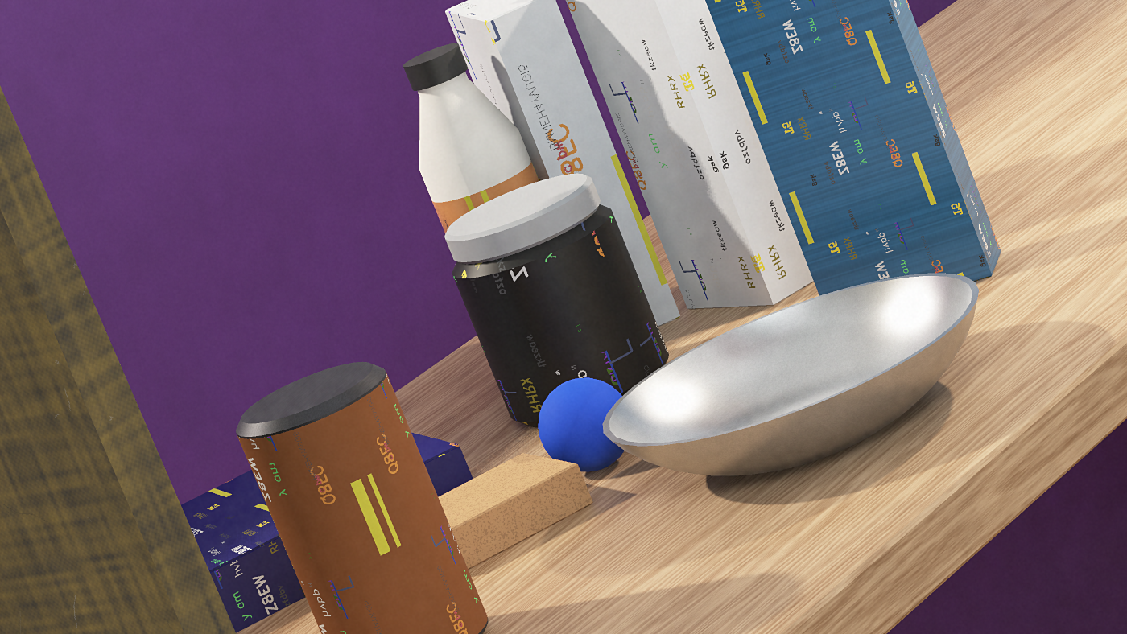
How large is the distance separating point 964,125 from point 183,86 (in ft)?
1.58

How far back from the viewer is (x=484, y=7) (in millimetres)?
2068

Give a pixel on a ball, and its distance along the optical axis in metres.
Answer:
(579, 424), 1.837 metres

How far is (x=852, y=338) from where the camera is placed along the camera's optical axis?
1.84m

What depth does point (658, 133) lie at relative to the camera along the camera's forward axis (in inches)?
80.00

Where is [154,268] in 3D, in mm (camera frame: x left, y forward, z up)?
(238, 2386, 28)

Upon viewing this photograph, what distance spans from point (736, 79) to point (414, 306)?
66.1 cm

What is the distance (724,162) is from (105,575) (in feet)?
2.43

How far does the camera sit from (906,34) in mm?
1901

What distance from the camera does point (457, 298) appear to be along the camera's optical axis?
257.3 centimetres

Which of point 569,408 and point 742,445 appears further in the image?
point 569,408

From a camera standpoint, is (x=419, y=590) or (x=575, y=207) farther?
(x=575, y=207)

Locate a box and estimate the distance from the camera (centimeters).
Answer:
(513, 504), 179.5 centimeters

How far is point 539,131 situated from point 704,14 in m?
0.10

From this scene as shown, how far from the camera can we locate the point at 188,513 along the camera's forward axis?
6.369 feet

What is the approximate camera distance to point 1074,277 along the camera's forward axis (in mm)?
1862

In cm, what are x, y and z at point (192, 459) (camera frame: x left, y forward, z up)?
(21.7, 238.8, -8.3)

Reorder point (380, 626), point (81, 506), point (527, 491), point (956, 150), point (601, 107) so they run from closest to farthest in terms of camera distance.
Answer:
1. point (81, 506)
2. point (380, 626)
3. point (527, 491)
4. point (956, 150)
5. point (601, 107)

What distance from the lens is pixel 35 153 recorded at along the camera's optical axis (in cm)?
232.9
